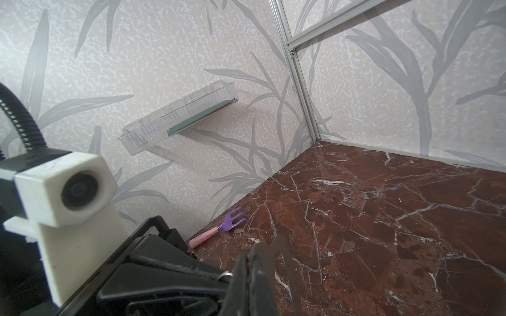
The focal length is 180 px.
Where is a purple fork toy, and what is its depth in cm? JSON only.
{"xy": [232, 221], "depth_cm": 58.9}
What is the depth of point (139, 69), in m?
0.546
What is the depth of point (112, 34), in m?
0.506
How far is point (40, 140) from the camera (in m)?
0.121
